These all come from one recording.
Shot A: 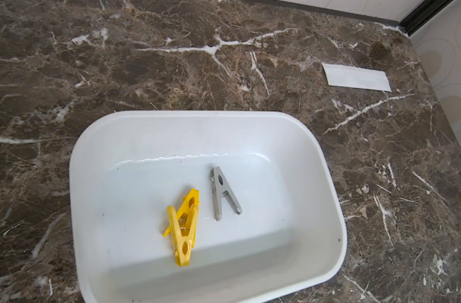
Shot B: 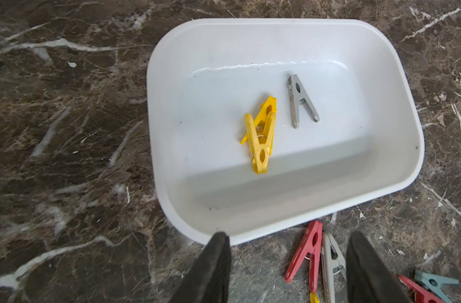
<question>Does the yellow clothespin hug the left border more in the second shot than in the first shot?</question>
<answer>no</answer>
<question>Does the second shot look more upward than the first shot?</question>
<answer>no</answer>
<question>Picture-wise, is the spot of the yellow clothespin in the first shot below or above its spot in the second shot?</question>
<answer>below</answer>
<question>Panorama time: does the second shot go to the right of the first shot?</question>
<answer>no</answer>
